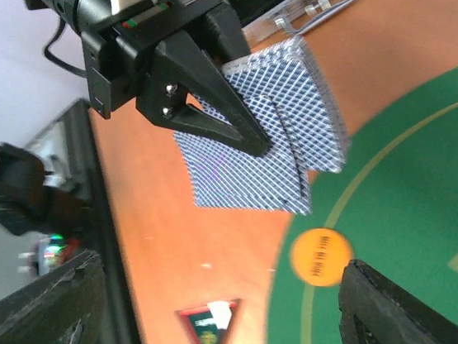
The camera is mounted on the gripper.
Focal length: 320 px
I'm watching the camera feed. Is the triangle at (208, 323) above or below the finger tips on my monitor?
Below.

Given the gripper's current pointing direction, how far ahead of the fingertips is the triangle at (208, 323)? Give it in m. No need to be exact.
0.13 m.

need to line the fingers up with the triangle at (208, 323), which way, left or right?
Left.

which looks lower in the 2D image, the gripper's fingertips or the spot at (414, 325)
The spot at (414, 325).

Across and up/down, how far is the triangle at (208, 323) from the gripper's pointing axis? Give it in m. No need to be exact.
Left 0.01 m, down 0.20 m.

